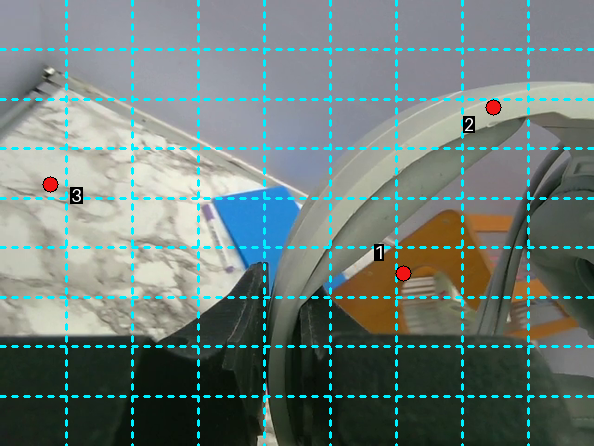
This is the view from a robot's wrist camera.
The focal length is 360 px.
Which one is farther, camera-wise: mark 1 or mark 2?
mark 1
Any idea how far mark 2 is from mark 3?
573 mm
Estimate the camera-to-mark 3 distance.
505 mm
